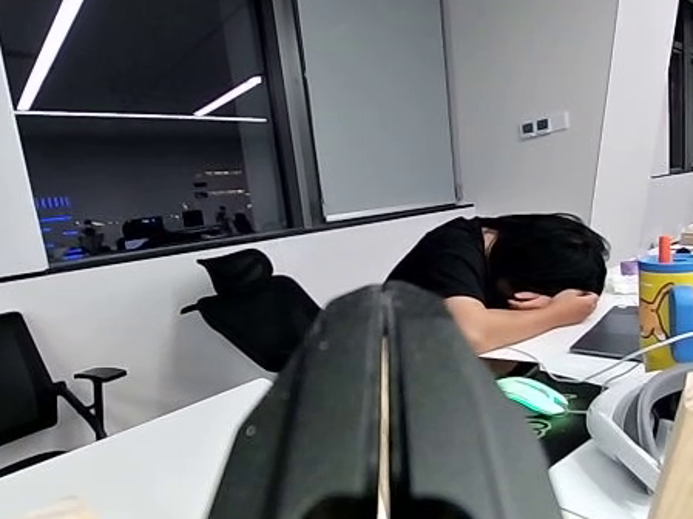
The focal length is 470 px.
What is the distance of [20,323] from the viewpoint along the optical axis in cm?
145.8

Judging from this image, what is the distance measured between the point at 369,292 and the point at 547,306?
1.036m

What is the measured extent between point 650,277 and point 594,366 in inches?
9.74

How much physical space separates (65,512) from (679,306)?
0.649 metres

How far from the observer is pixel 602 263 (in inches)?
42.37

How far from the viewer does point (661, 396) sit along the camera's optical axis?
1.554 feet

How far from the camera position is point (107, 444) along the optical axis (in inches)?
28.57

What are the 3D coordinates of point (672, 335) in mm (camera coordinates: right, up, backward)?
(421, -99, -580)

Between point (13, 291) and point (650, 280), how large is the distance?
166.2 cm

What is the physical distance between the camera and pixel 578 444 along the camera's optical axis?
1.865 ft

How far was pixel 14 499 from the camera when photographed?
23.82 inches

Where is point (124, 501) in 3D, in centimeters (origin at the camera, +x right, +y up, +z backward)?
(-26.7, -29.2, -57.0)

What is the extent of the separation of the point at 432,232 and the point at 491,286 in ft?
0.653

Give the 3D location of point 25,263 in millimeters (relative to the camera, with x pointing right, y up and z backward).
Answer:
(-1020, -15, -1560)

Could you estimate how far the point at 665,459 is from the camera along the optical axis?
0.169 m

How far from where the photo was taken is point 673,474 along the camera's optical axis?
0.539ft

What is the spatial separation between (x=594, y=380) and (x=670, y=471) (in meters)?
0.659

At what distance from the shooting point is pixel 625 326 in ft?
3.180
